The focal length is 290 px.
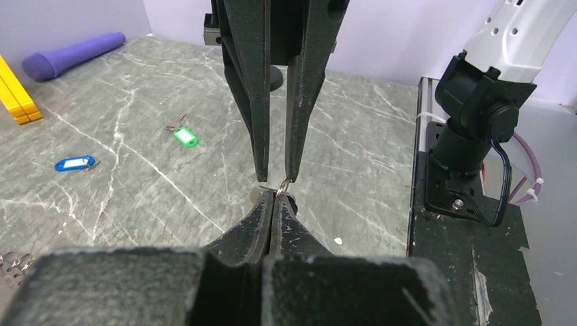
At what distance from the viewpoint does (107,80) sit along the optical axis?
57.4cm

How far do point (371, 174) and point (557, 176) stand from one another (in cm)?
26.7

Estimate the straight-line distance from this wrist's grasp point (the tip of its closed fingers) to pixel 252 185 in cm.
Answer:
23.6

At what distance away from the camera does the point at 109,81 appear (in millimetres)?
575

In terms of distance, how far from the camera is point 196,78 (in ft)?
1.958

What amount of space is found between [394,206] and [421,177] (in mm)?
69

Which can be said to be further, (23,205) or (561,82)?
(561,82)

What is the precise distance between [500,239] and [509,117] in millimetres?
136

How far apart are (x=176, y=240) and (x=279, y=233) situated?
0.262 m

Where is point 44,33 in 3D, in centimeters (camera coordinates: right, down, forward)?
(-47.3, -25.6, 56.6)

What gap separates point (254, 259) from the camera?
0.229 feet

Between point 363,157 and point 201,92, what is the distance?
1.066 feet

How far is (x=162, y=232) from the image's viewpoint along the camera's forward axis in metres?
0.323

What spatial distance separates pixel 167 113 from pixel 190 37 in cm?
37.2

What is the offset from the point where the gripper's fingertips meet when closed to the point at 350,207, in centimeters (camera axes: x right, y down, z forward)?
(8.3, 3.5, 21.2)

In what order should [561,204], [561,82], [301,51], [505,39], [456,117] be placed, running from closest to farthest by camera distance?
[301,51]
[505,39]
[456,117]
[561,204]
[561,82]

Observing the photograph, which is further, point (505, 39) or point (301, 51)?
point (505, 39)

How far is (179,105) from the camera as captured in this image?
1.693 ft

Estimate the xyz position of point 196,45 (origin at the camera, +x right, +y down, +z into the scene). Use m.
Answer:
(-0.226, -0.294, 0.722)

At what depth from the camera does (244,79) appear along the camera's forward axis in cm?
13.0

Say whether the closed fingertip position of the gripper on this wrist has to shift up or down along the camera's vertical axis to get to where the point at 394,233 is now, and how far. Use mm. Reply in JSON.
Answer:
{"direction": "down", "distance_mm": 61}

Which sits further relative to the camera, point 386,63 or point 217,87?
point 386,63

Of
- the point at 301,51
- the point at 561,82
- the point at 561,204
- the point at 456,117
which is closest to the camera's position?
the point at 301,51

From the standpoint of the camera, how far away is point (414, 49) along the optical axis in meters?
0.607

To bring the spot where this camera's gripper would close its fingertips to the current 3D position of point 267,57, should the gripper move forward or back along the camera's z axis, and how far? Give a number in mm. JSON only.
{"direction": "back", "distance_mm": 23}

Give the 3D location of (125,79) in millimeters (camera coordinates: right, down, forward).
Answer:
(-323, -170, 581)

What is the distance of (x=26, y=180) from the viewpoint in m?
0.372
